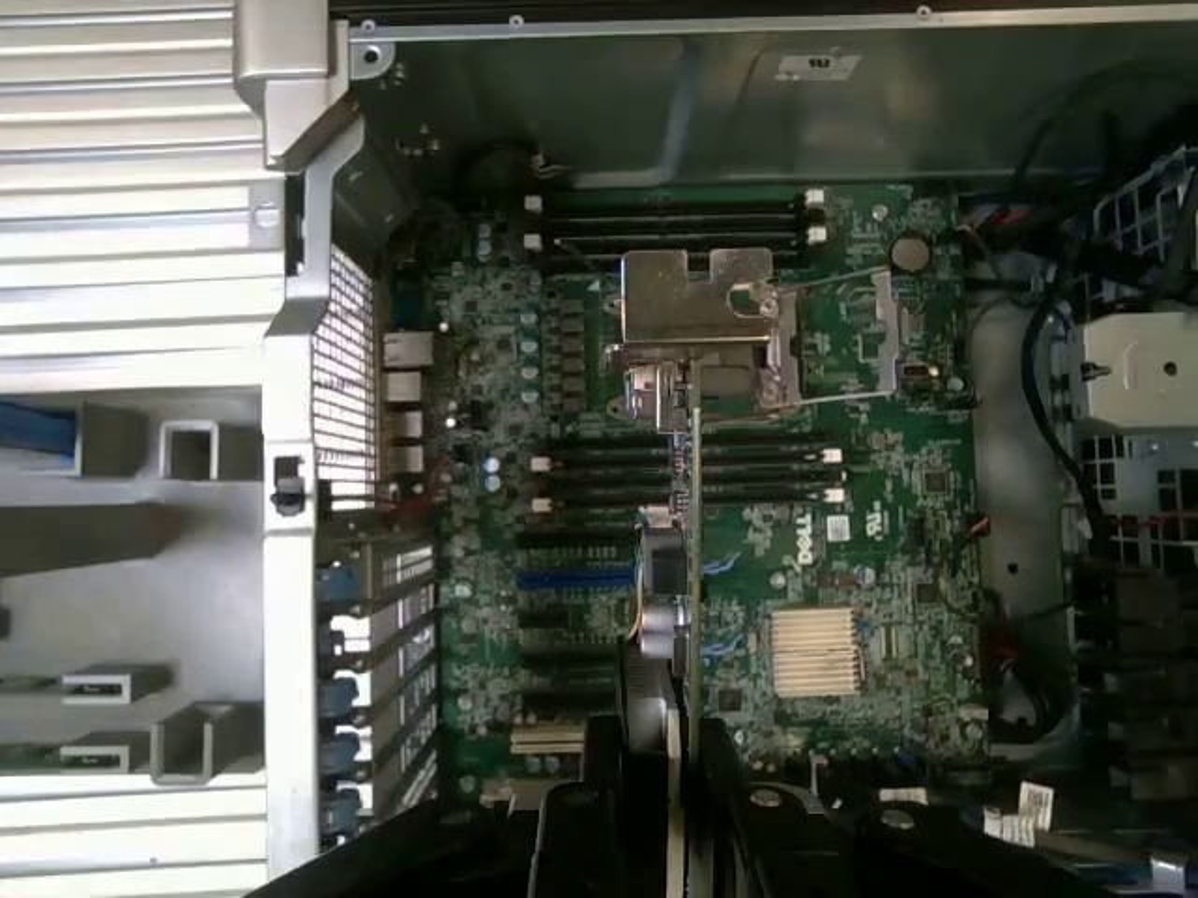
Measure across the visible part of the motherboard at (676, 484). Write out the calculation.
True size ≈ 28.9 cm
Endpoints: (428, 500), (971, 466)
Size in pixels = √((971 − 428)² + (500 − 466)²) = 544 px
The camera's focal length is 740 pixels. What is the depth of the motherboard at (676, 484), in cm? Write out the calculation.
Distance = focal length × true size / size in pixels = 740 × 28.9 / 544 = 39.3 cm
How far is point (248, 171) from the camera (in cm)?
42.0
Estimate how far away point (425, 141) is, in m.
0.332
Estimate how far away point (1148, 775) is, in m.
0.311
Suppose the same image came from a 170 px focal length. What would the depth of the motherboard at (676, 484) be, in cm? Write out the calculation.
Distance = focal length × true size / size in pixels = 170 × 28.9 / 544 = 9.0 cm
